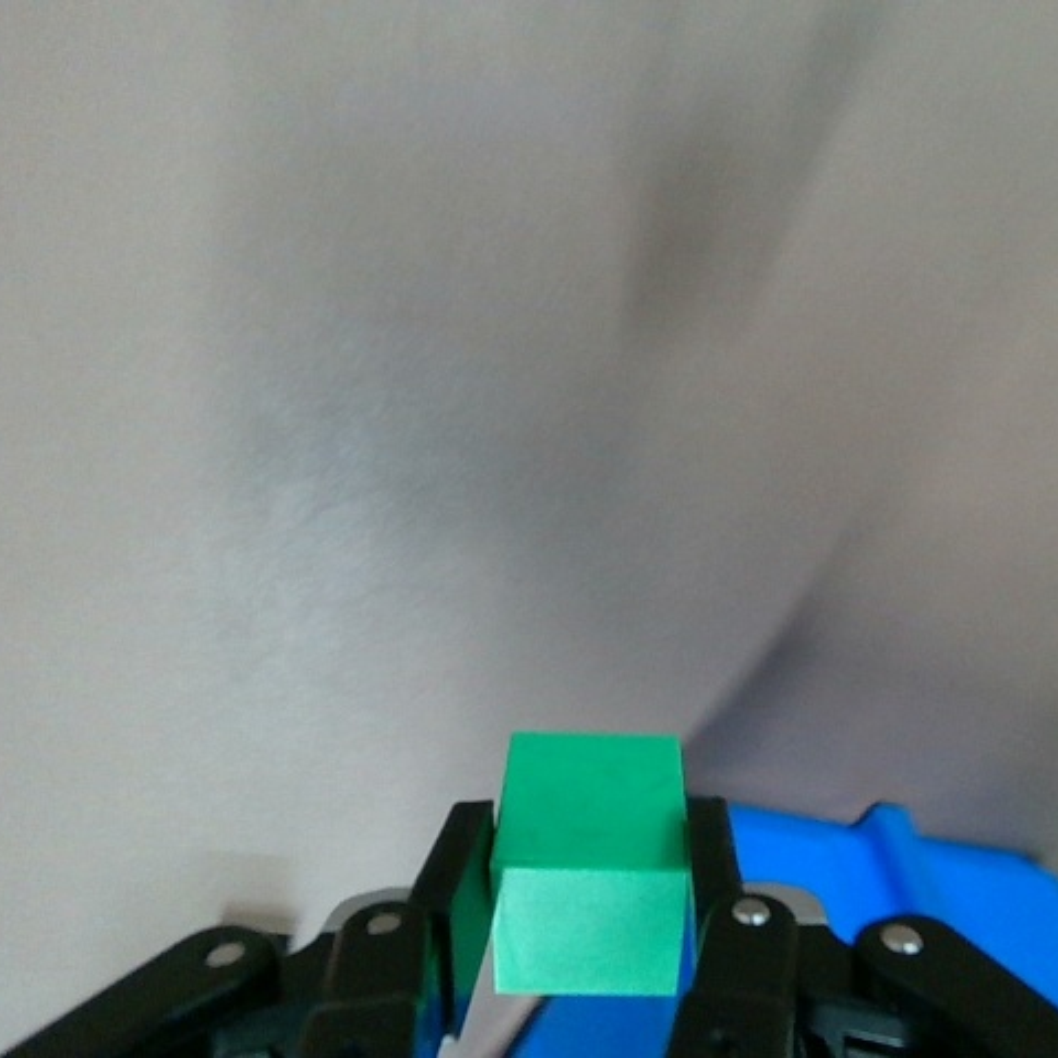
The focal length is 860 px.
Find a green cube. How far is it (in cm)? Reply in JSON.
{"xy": [591, 825], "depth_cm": 15.3}
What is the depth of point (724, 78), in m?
0.223
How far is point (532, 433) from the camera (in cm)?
27.8
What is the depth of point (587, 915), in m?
0.148
